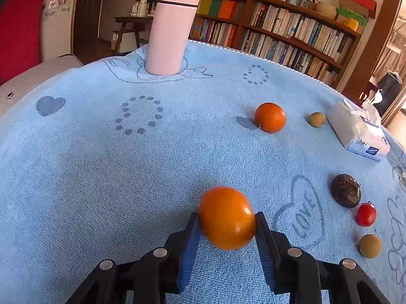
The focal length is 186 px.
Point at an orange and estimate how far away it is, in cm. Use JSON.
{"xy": [227, 217], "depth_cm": 10.4}
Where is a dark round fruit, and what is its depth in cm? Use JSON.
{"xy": [346, 190], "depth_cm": 17.0}
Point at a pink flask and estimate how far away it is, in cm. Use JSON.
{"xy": [173, 28], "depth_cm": 20.6}
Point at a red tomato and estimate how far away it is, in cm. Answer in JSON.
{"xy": [365, 215], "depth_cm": 15.9}
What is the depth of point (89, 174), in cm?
11.3
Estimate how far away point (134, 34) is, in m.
1.98
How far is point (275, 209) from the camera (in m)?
0.15
